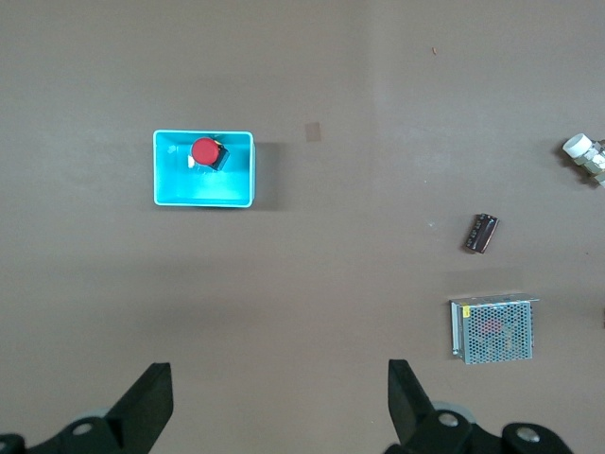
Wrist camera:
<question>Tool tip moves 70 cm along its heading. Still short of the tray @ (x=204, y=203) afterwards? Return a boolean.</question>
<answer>False</answer>
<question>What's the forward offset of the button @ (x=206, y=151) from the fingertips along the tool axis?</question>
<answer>37.1 cm</answer>
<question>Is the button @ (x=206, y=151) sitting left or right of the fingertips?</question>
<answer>Left</answer>
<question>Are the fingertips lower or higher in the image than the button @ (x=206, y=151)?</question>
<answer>Lower</answer>
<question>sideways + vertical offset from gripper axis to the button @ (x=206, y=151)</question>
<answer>13.1 cm left, 14.3 cm up</answer>
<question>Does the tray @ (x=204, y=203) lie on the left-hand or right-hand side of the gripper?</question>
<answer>Left</answer>
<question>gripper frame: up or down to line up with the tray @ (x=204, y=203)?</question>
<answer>Up</answer>
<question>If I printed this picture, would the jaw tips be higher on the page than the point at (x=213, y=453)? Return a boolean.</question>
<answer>True</answer>
